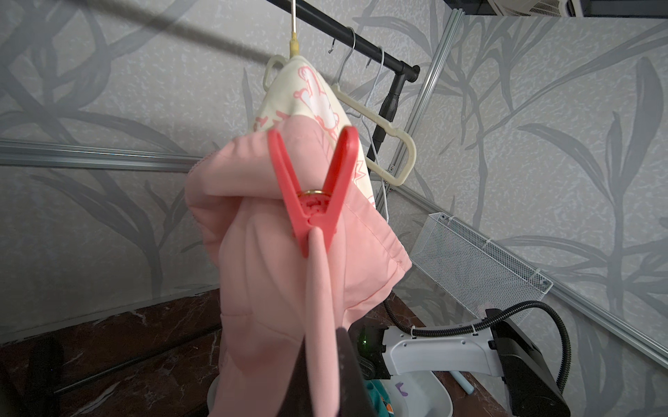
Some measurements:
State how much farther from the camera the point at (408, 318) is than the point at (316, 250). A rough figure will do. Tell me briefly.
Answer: Something like 788 mm.
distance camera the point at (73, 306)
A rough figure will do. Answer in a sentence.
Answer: The camera is 548 mm from the point at (73, 306).
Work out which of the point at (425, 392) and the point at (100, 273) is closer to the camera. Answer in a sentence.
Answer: The point at (100, 273) is closer to the camera.
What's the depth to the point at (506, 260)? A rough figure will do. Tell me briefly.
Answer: Roughly 696 mm from the viewpoint.
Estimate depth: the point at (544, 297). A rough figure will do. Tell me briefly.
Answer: 659 mm, roughly.
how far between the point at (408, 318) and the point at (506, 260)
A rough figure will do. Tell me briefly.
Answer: Just about 381 mm.
